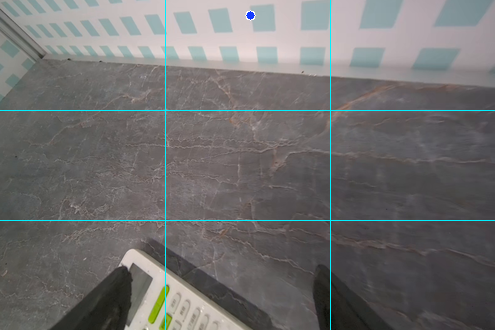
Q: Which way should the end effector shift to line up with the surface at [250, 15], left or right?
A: right
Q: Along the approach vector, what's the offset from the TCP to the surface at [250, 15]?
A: About 0.247 meters, forward only.
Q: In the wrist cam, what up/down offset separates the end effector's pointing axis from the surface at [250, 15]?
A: I'd say 0.122 meters up.
